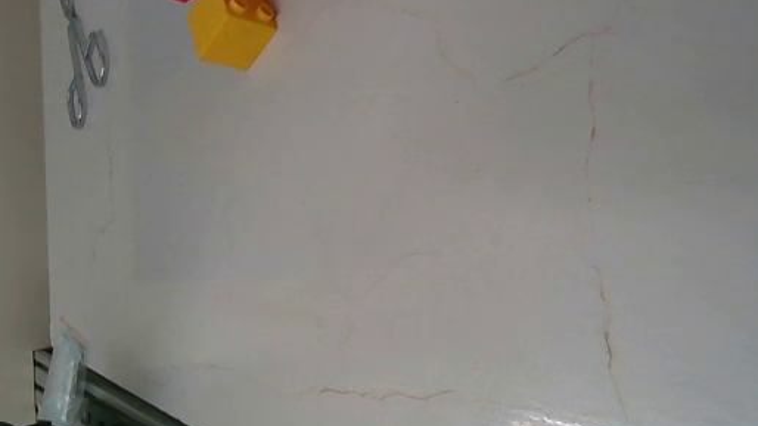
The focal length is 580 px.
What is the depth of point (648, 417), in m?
0.196
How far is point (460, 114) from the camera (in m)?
0.243
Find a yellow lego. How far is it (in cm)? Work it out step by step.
Pixel: (232, 18)
Opposite edges: (190, 10), (275, 31)
Span in pixels = √((275 − 190)² + (31 − 10)²) = 88 px
Physical span ≈ 5.0 cm
Distance from the camera = focal length × physical span / span in pixels = 580 × 5.0 / 88 = 33.0 cm
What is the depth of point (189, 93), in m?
0.405
